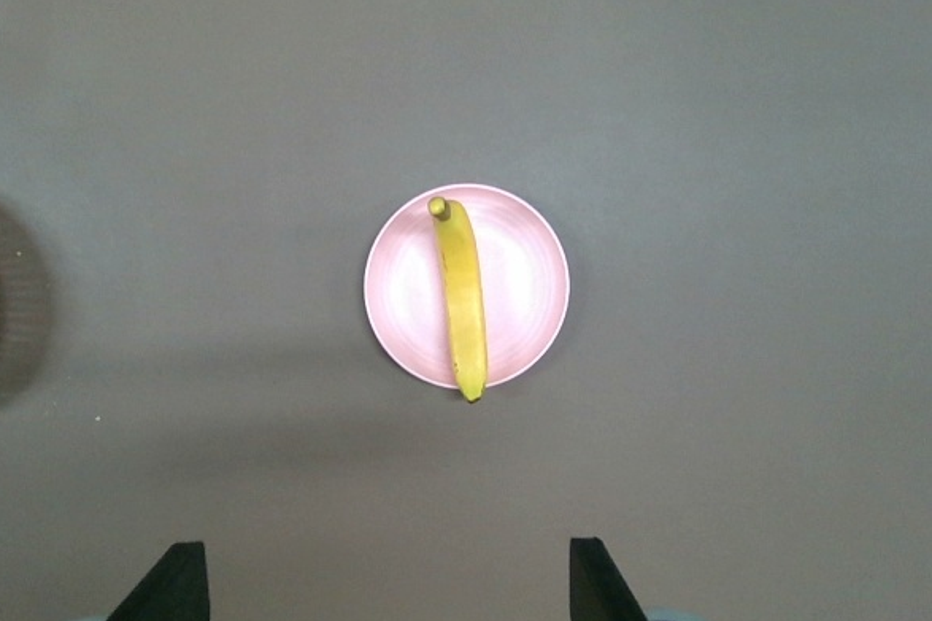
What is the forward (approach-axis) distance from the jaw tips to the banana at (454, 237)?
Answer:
396 mm
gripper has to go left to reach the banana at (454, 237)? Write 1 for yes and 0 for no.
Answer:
0
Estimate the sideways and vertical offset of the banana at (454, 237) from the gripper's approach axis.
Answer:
right 37 mm and up 94 mm
